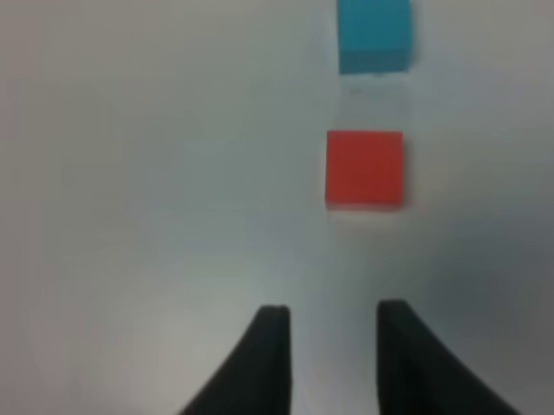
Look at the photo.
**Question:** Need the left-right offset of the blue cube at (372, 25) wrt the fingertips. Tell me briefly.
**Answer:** For the blue cube at (372, 25): 0.034 m to the right.

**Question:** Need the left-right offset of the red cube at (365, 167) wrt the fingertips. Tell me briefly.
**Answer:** For the red cube at (365, 167): 0.028 m to the right.

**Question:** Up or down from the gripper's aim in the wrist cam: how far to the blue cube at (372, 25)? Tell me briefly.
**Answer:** Move 0.036 m up.

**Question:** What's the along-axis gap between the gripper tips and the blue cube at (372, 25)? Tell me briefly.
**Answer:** 0.231 m ahead.

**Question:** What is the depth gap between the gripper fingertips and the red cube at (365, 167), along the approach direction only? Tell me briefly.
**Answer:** 0.189 m in the pointing direction.

